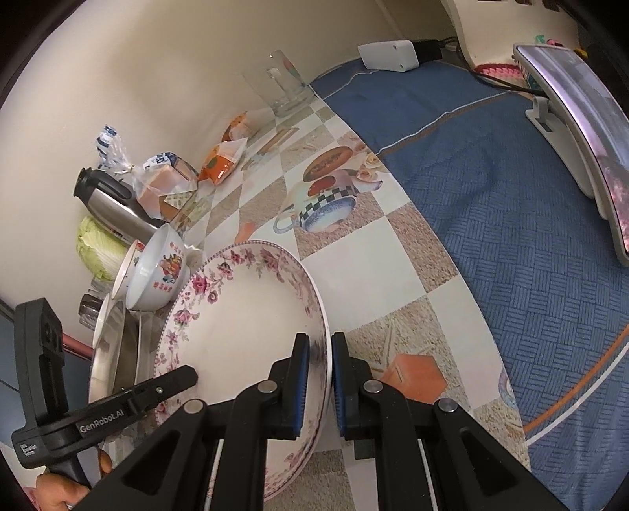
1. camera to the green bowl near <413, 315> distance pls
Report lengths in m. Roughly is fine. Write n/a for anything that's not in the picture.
n/a
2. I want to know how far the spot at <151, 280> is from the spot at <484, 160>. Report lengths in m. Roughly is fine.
about 0.30 m
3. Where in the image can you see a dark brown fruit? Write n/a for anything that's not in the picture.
n/a
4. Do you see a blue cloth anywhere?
yes
